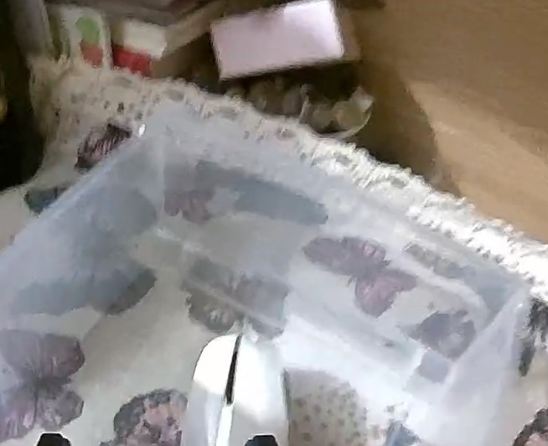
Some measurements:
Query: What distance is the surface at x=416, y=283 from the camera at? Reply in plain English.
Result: Looking through the camera, the surface at x=416, y=283 is about 7.8 inches away.
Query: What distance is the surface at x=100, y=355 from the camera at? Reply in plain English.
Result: Looking through the camera, the surface at x=100, y=355 is about 8.0 inches away.
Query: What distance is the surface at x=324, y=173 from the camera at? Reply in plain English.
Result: Looking through the camera, the surface at x=324, y=173 is about 7.6 inches away.
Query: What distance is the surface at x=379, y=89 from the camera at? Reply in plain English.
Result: Looking through the camera, the surface at x=379, y=89 is about 13.6 inches away.
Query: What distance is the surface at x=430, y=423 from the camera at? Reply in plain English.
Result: Looking through the camera, the surface at x=430, y=423 is about 8.2 inches away.
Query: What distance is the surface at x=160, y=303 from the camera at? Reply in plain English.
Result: Looking through the camera, the surface at x=160, y=303 is about 9.1 inches away.
